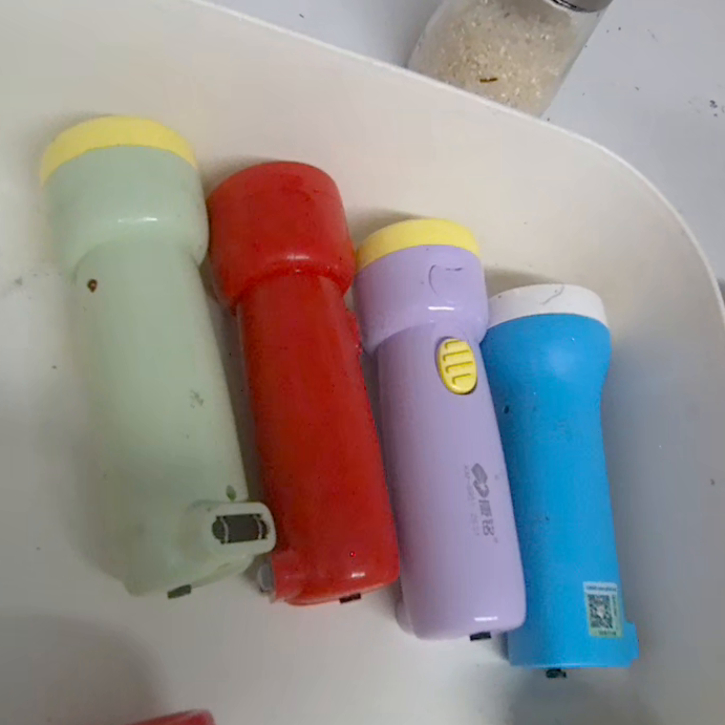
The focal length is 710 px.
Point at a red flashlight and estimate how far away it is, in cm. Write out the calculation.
Position in the image: (283, 260)
Endpoints: (265, 163), (346, 599)
Size in pixels = √((346 − 265)² + (599 − 163)²) = 443 px
Real size ≈ 12.2 cm
Distance = focal length × real size ÷ size in pixels = 710 × 12.2 ÷ 443 = 19.6 cm
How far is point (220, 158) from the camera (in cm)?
22.4
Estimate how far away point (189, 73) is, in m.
0.201
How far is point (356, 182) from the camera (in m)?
0.233
